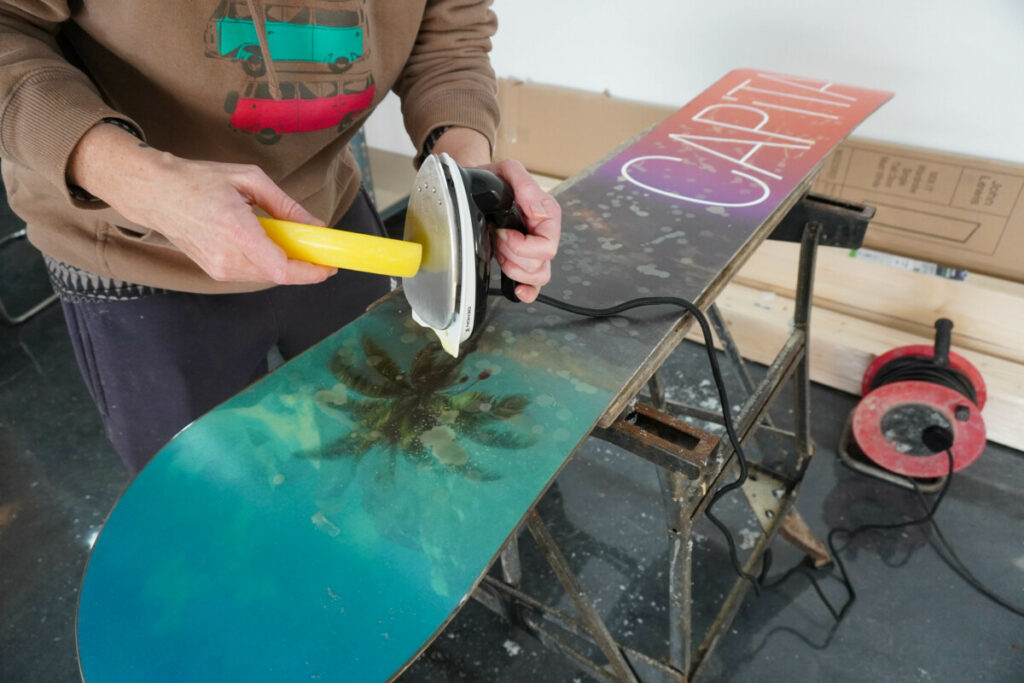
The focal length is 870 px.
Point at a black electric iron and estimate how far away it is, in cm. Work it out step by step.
Position in the image: (456, 246)
Opposite edges: (450, 352), (460, 166)
Size in pixels = sqrt((460 - 450)^2 + (352 - 166)^2) = 186 px
Actual size: about 20.6 cm
Depth = focal length * actual size / size in pixels = 870 * 20.6 / 186 = 96.4 cm
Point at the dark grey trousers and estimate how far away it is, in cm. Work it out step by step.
Position in the image: (204, 345)
Opposite edges: (93, 394), (385, 278)
Size in pixels = sqrt((385 - 93)^2 + (394 - 278)^2) = 314 px
Actual size: about 43.1 cm
Depth = focal length * actual size / size in pixels = 870 * 43.1 / 314 = 119.4 cm
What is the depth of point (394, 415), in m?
1.02
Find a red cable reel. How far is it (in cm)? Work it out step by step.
Position in the image: (922, 409)
Opposite edges: (899, 472), (950, 323)
Size in pixels = sqrt((950 - 899)^2 + (472 - 323)^2) = 157 px
Actual size: about 31.4 cm
Depth = focal length * actual size / size in pixels = 870 * 31.4 / 157 = 174.0 cm
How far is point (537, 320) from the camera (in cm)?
112.3
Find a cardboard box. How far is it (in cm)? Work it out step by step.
Position in the image: (566, 126)
Opposite edges: (499, 128), (681, 103)
Size in pixels = sqrt((681 - 499)^2 + (128 - 103)^2) = 184 px
Actual size: about 50.6 cm
Depth = focal length * actual size / size in pixels = 870 * 50.6 / 184 = 239.2 cm
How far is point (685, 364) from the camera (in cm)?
219.1
